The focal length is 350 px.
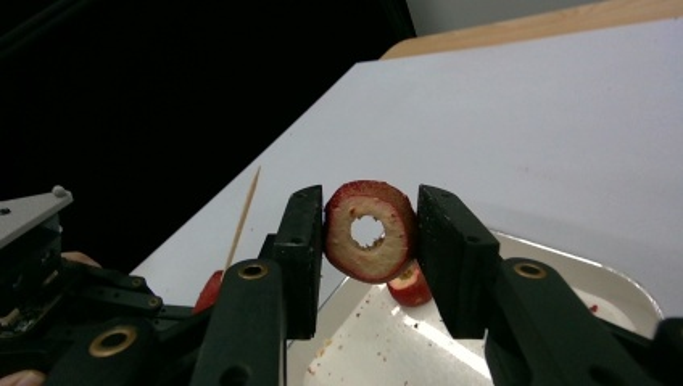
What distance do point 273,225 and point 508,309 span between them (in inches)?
12.71

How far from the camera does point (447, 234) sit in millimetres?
79

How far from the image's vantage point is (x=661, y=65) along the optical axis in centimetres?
24.2

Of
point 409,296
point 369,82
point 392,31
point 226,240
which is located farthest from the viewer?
point 392,31

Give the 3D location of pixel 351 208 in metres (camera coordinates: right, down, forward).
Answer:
(0.003, 0.004, 0.085)

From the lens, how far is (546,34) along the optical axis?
0.369 metres

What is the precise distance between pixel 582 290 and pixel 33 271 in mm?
275

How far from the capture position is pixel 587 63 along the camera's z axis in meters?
0.285

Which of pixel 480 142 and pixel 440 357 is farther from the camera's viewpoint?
pixel 480 142

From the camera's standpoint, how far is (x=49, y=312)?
186 mm

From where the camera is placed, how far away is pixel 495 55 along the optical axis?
1.228ft

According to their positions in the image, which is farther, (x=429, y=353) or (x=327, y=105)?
(x=327, y=105)

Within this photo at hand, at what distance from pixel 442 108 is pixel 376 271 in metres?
0.305

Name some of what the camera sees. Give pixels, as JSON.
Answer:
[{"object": "carried ring", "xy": [371, 232]}]

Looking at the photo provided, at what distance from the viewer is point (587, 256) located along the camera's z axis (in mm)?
179

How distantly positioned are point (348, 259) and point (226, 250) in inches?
12.98

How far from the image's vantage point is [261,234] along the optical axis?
37.0 cm

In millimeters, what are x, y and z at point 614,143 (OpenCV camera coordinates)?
(171, -30, 217)
